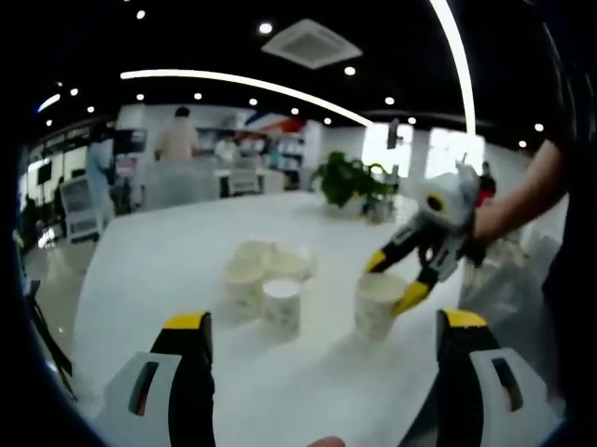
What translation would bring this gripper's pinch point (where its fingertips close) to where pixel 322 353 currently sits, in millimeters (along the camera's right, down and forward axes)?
(8, 128, 120)

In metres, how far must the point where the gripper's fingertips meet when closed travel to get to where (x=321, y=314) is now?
0.226

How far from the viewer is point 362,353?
0.246 metres

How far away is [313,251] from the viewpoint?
56.0cm

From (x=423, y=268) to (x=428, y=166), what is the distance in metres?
5.494

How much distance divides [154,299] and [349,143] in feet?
20.898

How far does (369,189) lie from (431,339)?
710 mm

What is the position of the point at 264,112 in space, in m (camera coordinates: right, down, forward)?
(-1.567, -3.379, 4.898)

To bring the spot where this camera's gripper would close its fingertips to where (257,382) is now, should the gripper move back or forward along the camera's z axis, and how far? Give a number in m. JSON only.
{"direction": "forward", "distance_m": 0.060}

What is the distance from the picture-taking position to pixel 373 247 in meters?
0.632

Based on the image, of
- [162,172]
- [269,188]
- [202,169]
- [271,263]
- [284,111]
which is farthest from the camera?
[284,111]

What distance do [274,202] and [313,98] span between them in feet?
13.054

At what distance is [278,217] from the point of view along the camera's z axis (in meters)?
0.838

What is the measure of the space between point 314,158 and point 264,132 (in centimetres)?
194.6

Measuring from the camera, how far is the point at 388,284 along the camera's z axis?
0.773 feet

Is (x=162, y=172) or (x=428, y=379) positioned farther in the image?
(x=162, y=172)

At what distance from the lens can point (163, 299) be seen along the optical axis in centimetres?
27.7

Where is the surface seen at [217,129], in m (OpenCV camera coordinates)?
(-2.616, -2.570, 4.220)

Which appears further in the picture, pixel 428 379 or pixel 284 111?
pixel 284 111

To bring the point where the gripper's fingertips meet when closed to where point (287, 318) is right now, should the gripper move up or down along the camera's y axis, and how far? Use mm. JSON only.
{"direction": "down", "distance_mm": 70}

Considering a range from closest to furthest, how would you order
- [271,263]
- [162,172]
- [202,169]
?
[271,263], [162,172], [202,169]

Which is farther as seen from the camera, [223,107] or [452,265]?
[223,107]

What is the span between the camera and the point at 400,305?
0.672 feet

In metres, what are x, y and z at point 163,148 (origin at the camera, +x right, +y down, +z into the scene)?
(-1.789, -0.928, 1.634)

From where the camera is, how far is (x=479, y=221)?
20.9 cm

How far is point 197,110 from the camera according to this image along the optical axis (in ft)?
11.946

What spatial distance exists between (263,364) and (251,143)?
5.665 metres
